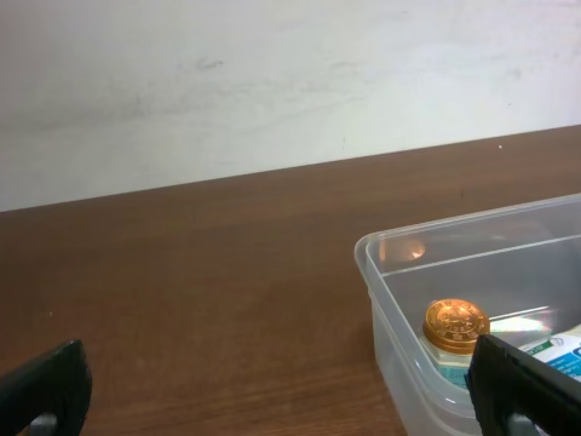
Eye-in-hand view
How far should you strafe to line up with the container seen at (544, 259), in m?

Right: 0.192 m

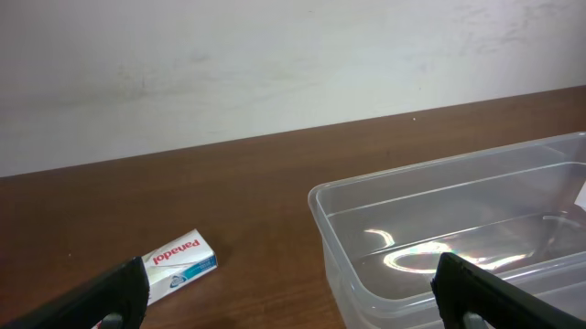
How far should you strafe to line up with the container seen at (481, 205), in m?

Right: 0.205 m

